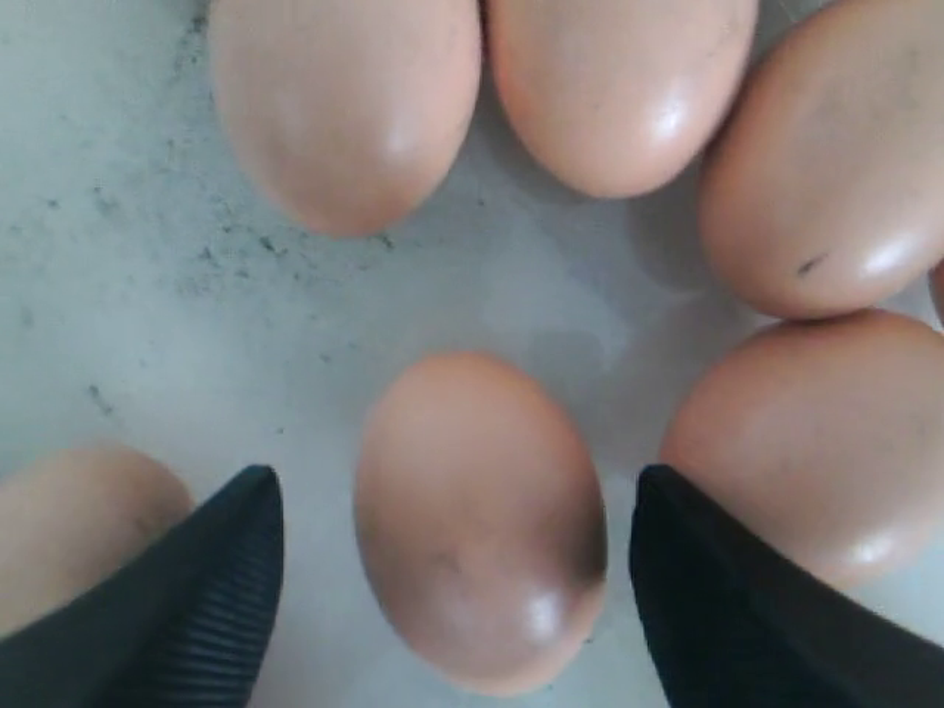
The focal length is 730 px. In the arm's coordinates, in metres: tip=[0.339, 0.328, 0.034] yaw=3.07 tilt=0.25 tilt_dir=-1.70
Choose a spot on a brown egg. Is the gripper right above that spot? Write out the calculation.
Brown egg: at (480, 502)
Spot straight below the gripper: (466, 516)
Gap right in the picture ≈ 0.002 m
Gap up in the picture ≈ 0.005 m
Picture right, in the arm's axes = (cos(yaw), sin(yaw)) = (cos(3.07), sin(3.07)) = (-0.997, 0.072)
Picture up, in the arm's axes = (-sin(yaw), cos(yaw)) = (-0.072, -0.997)
Move = gap right × picture right + gap up × picture up = 0.002 × (-0.997, 0.072) + 0.005 × (-0.072, -0.997) = (-0.002, -0.005) m
Goal = tip + move = (0.339, 0.328) + (-0.002, -0.005) = (0.337, 0.323) m
Length of the move = √((-0.002)² + (-0.005)²) = 0.005 m
Lined up (within 0.02 m)? 0.005 < 0.02, so yes
